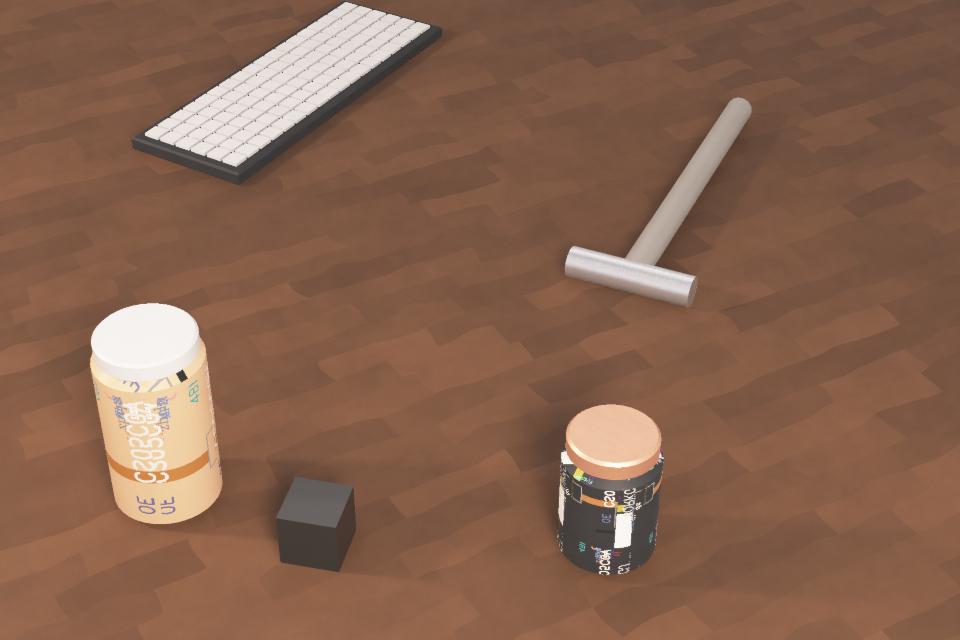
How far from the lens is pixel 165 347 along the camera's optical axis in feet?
3.442

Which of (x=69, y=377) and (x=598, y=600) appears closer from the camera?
(x=598, y=600)

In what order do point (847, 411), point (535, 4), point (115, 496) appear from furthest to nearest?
point (535, 4), point (847, 411), point (115, 496)

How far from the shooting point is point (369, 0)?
1805mm

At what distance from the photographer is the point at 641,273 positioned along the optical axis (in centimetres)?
133.0

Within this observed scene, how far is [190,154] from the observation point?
1.504m

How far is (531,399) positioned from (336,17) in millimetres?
666

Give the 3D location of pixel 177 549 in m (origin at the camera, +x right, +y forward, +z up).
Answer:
(-0.211, 1.103, -0.160)

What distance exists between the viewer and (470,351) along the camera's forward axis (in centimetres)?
128.4

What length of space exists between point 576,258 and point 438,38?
470 millimetres

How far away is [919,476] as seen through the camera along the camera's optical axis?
1.165 metres

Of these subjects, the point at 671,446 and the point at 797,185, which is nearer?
the point at 671,446

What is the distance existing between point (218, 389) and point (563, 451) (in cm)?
32.2

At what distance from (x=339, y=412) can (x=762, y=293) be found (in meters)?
0.384

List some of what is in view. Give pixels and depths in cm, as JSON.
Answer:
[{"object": "hammer", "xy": [664, 225], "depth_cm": 138.9}, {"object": "jar", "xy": [156, 413], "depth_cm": 105.5}]

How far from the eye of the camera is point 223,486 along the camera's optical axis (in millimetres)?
1154

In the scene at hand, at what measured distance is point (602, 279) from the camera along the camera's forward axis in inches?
52.89

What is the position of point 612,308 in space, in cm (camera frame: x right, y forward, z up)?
(11.1, 133.1, 1.0)
